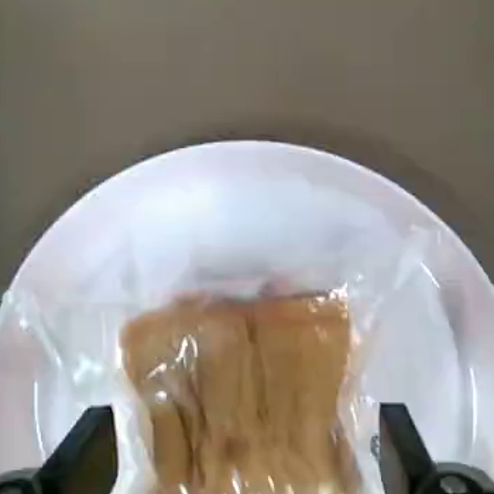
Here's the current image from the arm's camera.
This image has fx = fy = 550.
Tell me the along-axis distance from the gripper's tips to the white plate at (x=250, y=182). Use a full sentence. For the fingertips to be even with the white plate at (x=250, y=182), the arm must advance 0.044 m.
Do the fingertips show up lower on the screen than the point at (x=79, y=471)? No.
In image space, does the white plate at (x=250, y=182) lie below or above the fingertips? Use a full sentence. In the picture, the white plate at (x=250, y=182) is above the fingertips.
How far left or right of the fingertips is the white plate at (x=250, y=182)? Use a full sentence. The horizontal offset in the image from the tool tip to the white plate at (x=250, y=182) is 0.002 m to the left.
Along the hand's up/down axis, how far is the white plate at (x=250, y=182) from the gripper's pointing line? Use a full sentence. In the gripper's frame, the white plate at (x=250, y=182)'s up/down displacement from the approach line is 0.064 m up.
